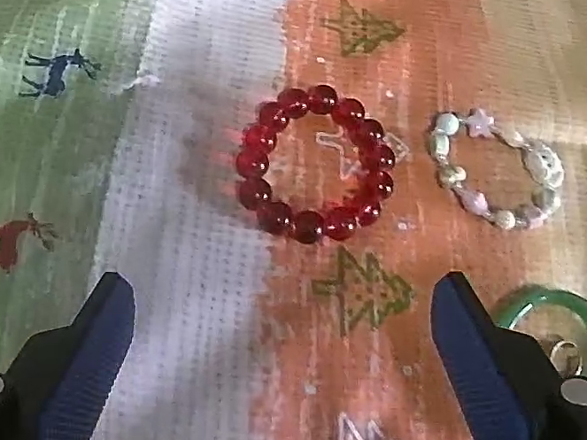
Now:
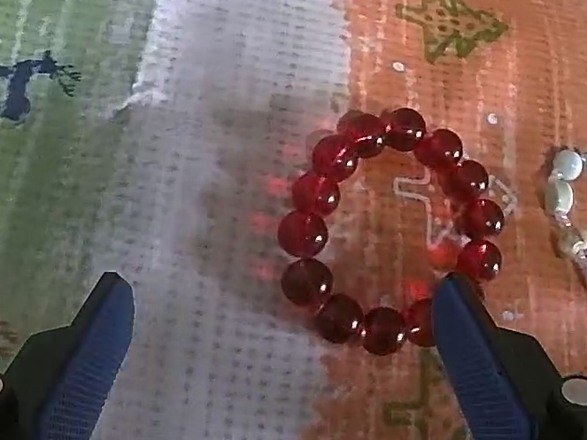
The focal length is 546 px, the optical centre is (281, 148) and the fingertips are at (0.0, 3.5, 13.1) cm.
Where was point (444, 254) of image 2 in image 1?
[353, 182]
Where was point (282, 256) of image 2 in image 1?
[238, 179]
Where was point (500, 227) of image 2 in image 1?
[392, 163]
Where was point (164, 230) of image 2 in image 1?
[159, 162]
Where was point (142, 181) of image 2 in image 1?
[144, 132]
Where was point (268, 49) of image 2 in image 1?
[228, 48]
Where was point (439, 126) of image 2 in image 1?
[348, 96]
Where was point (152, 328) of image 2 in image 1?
[150, 223]
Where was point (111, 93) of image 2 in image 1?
[122, 77]
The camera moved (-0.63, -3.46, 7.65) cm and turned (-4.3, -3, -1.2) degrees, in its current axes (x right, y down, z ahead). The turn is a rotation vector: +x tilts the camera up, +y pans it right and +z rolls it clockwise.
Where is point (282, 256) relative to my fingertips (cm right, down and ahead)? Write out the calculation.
Match in image 1: (238, 179)
Lens distortion: small
Corrected for the turn = (238, 179) rotated by (4.3, 3, 1.2) degrees = (267, 137)
Disparity in y = 137 - 256 = -119 px
Pixels from centre = 137 - 148 = -11 px
Depth = (focal length * move down - pixels from centre * move ahead) / disparity = (546 * (-3.46) - (-11) * 7.65) / (-119) = (-1889.16 - (-84.15)) / (-119) = -1805.01 / (-119) = 15.2 cm
Right of the camera = (x - centre x) * depth / focal length = (282 - 281) * 15.2 / 546 = 0.0 cm
Down from the camera = (y - centre y) * depth / focal length = (256 - 148) * 15.2 / 546 = 3.0 cm
Offset = (right, down, depth) - fingertips = (0.0, 3.0, 15.2) - (0.0, 3.5, 13.1) = (0.0, -0.5, 2.1) cm
Between the fingers? no
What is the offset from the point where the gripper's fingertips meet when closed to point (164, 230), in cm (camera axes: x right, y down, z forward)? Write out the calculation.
Match in image 1: (159, 162)
Lens distortion: small
Corrected for the turn = (159, 162) rotated by (4.3, 3, 1.2) degrees = (189, 119)
Disparity in y = 119 - 230 = -111 px
Pixels from centre = 119 - 148 = -29 px
Depth = (focal length * move down - pixels from centre * move ahead) / disparity = (546 * (-3.46) - (-29) * 7.65) / (-111) = (-1889.16 - (-221.85)) / (-111) = -1667.31 / (-111) = 15.0 cm
Right of the camera = (x - centre x) * depth / focal length = (164 - 281) * 15.0 / 546 = -3.2 cm
Down from the camera = (y - centre y) * depth / focal length = (230 - 148) * 15.0 / 546 = 2.3 cm
Offset = (right, down, depth) - fingertips = (-3.2, 2.3, 15.0) - (0.0, 3.5, 13.1) = (-3.2, -1.2, 1.9) cm
Between the fingers? no
